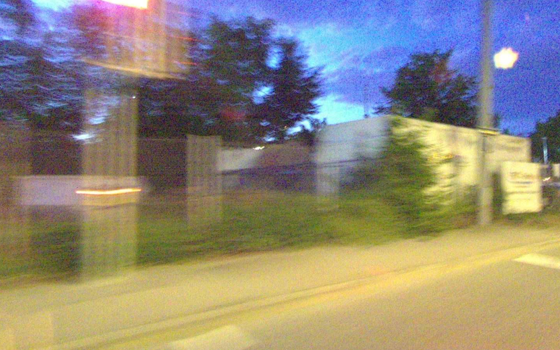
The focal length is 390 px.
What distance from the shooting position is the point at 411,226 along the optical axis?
8.31 meters

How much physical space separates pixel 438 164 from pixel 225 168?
32.2 feet

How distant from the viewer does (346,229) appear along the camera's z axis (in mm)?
7405

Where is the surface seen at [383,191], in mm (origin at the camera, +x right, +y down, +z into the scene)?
(2296, 351, 8578)

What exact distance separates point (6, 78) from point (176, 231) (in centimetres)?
1284

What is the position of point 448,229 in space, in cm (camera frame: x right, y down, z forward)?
(375, 117, 855)

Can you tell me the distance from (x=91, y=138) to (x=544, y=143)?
43.7 meters

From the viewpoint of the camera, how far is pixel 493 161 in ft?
39.8

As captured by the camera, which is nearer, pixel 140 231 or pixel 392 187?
pixel 140 231

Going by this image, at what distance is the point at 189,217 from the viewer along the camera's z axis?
6.05 meters

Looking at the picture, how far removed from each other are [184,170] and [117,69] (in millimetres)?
12933

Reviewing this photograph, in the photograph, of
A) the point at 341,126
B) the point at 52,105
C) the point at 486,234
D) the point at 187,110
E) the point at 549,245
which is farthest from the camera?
the point at 187,110

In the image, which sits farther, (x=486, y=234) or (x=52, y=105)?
(x=52, y=105)

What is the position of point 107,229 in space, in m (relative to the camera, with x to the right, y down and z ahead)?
(-2.30, 0.70, 5.19)

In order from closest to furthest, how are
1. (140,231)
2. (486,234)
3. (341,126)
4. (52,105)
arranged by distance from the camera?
(140,231)
(486,234)
(341,126)
(52,105)

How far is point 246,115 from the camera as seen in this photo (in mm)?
17301

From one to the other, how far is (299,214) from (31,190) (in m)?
8.73

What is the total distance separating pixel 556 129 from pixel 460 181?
4129 centimetres

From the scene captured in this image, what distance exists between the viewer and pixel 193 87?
1503cm

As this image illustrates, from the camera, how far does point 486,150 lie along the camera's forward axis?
1008 cm

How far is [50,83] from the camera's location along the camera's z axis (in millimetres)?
12921

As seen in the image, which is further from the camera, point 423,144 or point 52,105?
point 52,105

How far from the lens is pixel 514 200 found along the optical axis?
11805mm
